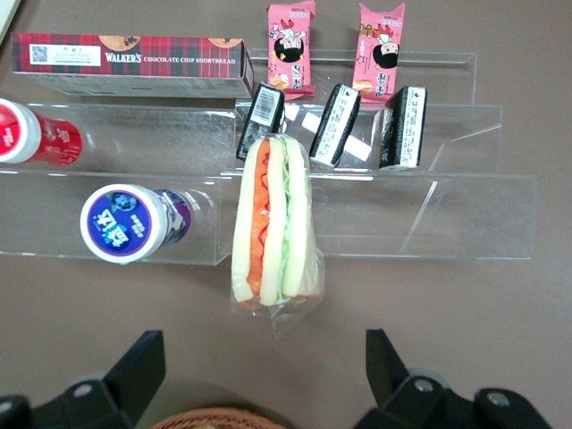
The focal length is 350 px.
depth excess of the spot at pixel 47,98 over the shortbread box at 134,63 (inches) = 4
the spot at pixel 22,154 z-depth (inches) = 12
the blue-lidded cup at 125,222 z distance from camera (inches) = 9
